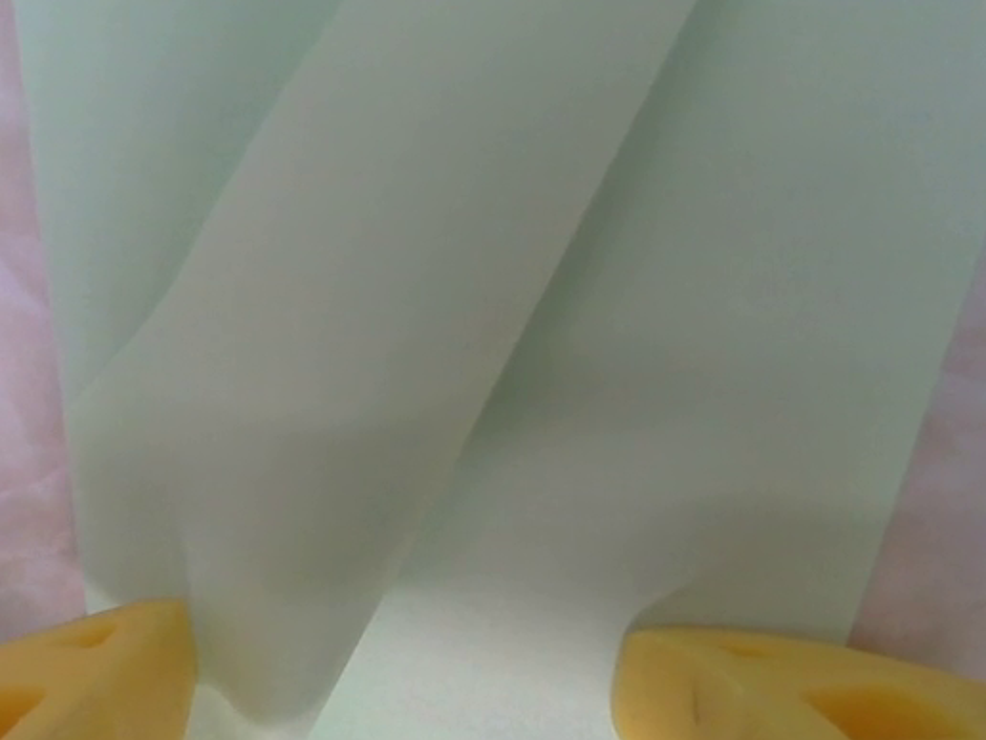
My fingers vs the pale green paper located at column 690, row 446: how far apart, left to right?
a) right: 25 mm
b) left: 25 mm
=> a) right: 25 mm
